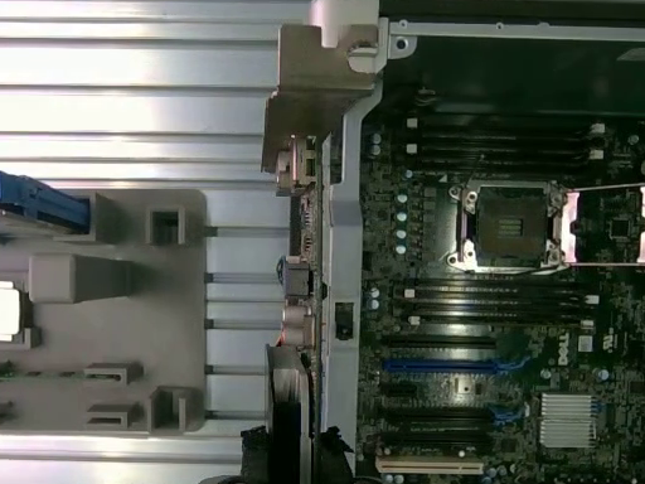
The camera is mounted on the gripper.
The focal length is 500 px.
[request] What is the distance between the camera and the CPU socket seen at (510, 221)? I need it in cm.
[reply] 40.3 cm.
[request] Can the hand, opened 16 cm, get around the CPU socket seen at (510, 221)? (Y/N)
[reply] Y.
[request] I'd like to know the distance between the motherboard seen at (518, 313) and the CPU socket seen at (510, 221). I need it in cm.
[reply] 7.6 cm.
